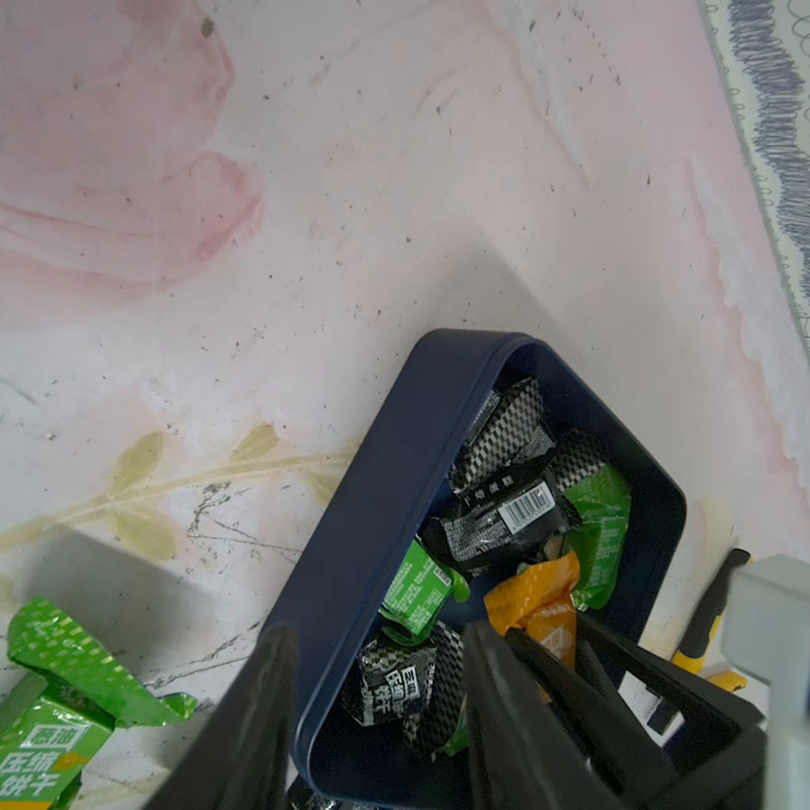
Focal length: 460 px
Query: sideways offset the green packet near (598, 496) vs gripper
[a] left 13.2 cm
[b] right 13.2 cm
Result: b
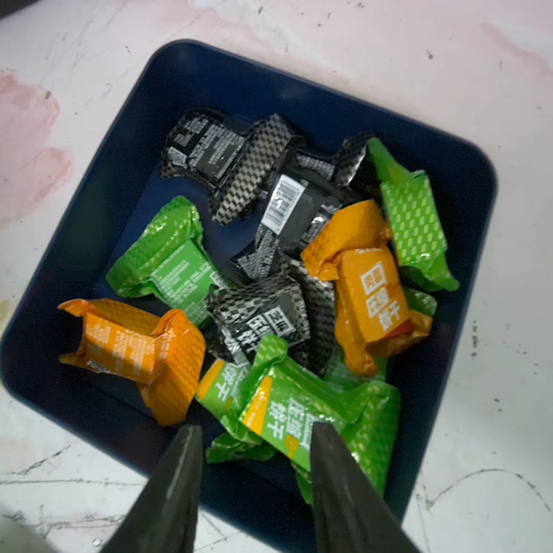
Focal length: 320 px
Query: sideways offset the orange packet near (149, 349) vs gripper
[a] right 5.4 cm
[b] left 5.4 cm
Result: b
